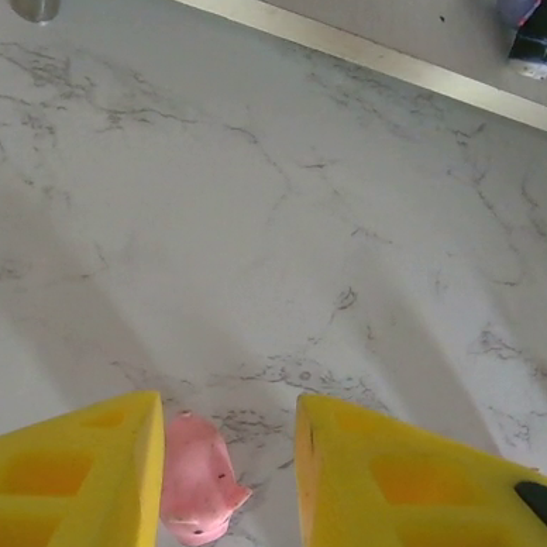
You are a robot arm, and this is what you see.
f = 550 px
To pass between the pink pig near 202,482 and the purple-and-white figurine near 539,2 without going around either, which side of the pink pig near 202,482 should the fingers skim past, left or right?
Right
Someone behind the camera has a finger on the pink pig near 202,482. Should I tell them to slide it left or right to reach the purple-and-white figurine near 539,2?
Right
